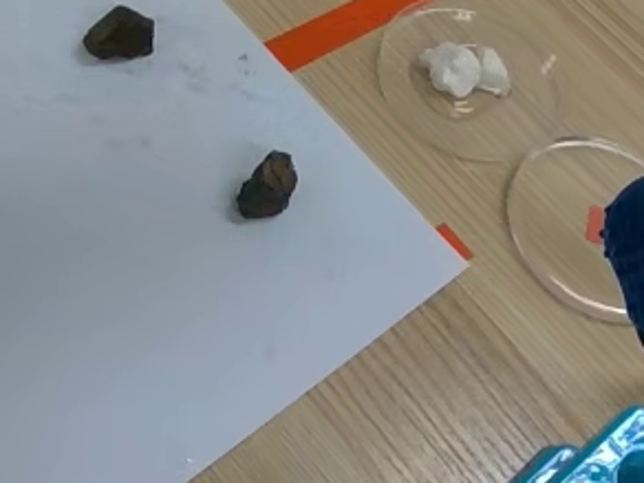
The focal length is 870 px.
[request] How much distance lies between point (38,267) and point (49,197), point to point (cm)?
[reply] 3.0 centimeters.
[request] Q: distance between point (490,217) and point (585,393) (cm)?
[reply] 8.3 centimeters.
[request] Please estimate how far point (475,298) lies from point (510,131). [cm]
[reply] 9.0 centimeters.
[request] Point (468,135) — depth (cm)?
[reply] 38.7 centimeters.
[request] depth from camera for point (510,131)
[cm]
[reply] 39.3 centimeters.
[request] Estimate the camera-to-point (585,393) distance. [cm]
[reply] 33.7 centimeters.
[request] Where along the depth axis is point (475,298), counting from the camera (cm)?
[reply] 34.8 centimeters.
